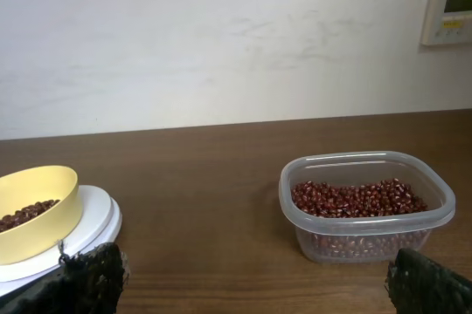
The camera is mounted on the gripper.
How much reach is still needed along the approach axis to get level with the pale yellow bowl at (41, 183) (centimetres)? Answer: 22.0 cm
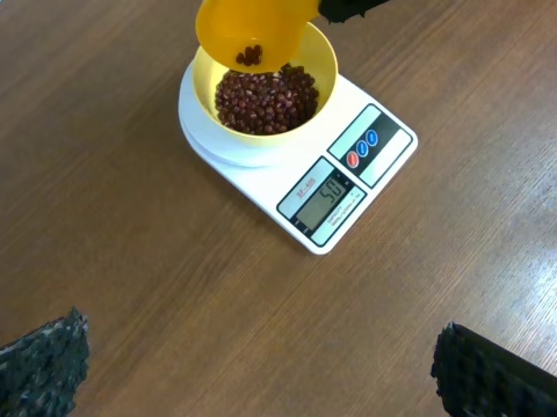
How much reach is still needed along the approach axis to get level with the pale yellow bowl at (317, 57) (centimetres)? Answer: 28.6 cm
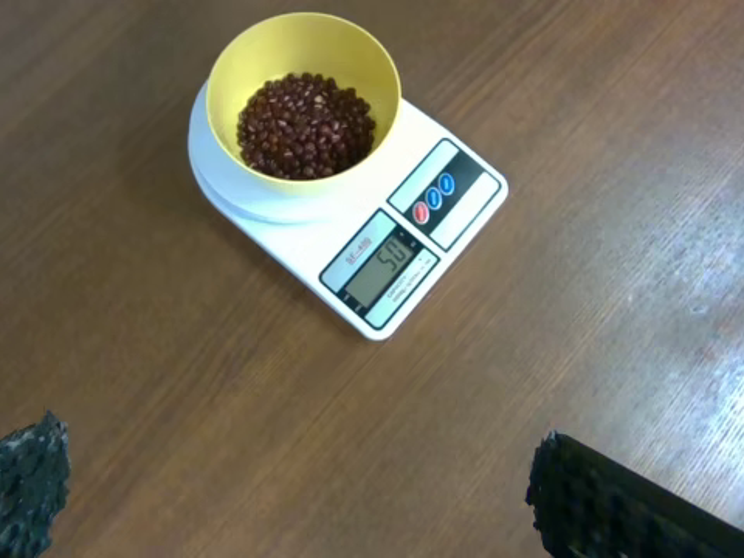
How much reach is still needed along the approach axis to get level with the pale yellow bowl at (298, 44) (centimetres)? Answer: 30.3 cm
